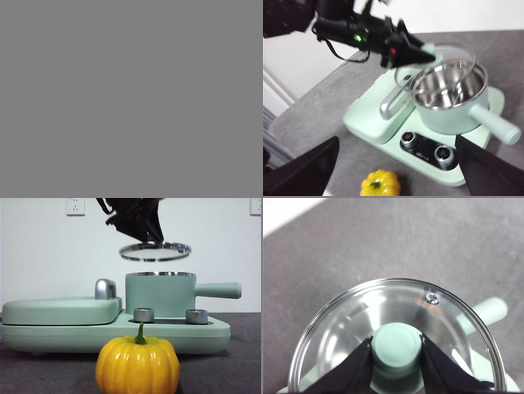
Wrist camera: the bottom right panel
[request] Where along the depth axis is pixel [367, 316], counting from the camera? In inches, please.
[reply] Pixel [367, 316] sits about 6.5 in away.
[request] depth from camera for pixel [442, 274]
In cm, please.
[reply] It's roughly 42.2 cm from the lens.
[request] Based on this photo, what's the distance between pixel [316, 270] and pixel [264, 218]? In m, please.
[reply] 0.197 m
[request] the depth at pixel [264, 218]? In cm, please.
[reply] It's 44.9 cm away.
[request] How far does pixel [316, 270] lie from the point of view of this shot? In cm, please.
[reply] The camera is 41.9 cm from pixel [316, 270].
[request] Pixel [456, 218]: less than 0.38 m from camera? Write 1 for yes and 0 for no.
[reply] 0
